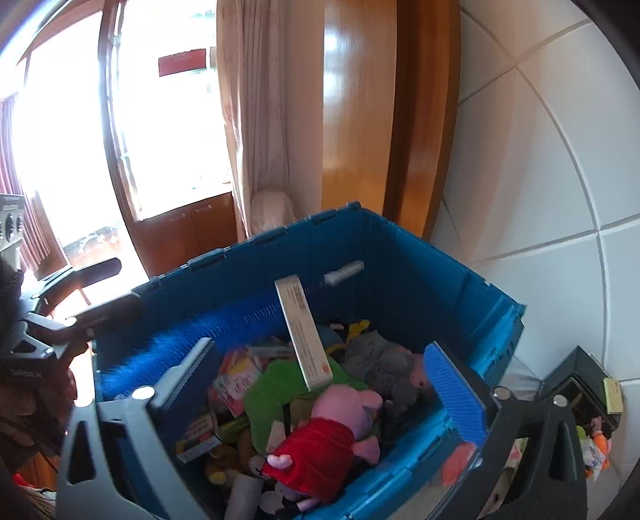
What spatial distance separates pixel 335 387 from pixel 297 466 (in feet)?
0.45

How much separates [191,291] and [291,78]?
1.28 meters

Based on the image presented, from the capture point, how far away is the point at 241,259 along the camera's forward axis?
0.40 metres

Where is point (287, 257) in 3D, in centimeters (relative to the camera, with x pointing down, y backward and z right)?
(-2.5, -46.0, -6.1)

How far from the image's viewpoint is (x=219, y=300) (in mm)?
406

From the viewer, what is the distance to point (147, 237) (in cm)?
117.4

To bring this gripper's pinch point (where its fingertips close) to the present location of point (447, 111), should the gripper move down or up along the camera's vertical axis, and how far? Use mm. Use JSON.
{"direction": "up", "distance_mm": 407}

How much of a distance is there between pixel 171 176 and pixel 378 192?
1.30m

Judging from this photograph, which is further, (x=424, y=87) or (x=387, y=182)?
(x=387, y=182)

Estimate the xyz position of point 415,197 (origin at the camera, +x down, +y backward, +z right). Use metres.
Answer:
(-0.200, -0.610, 0.259)

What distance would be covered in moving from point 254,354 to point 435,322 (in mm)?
359

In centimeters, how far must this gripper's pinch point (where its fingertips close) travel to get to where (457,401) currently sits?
7.7

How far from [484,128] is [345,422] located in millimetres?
693

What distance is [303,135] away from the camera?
1168mm

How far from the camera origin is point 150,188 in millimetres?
1209

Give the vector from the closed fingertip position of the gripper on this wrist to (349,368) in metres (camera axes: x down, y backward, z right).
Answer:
(0.138, -0.285, 0.052)

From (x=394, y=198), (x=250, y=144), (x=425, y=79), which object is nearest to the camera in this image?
(x=425, y=79)

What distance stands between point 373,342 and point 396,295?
140 millimetres

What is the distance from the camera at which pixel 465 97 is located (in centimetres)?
43.5

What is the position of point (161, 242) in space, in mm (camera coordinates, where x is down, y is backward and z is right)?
(-168, -1242, -942)

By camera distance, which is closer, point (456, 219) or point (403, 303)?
point (403, 303)

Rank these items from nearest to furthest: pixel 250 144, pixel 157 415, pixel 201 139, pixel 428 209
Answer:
pixel 157 415, pixel 428 209, pixel 250 144, pixel 201 139

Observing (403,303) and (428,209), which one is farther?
(428,209)

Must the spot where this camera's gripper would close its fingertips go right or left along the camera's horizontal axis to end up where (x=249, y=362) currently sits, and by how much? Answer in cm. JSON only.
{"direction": "left", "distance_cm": 12.1}

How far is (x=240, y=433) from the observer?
0.35m

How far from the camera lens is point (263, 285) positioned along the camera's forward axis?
453mm

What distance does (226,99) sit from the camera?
90.4cm
